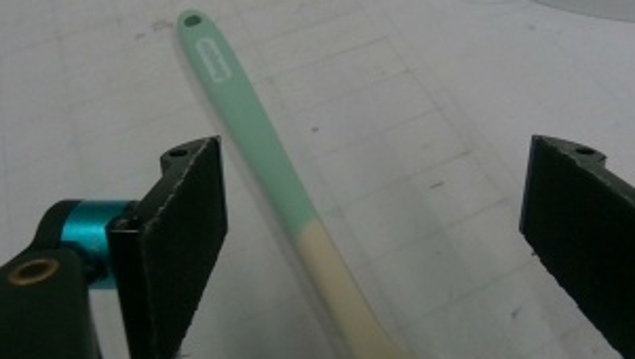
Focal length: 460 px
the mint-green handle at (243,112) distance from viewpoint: 160 mm
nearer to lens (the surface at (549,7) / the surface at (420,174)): the surface at (420,174)
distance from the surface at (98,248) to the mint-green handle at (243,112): 94 mm
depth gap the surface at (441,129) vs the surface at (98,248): 83 mm
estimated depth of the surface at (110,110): 166 mm
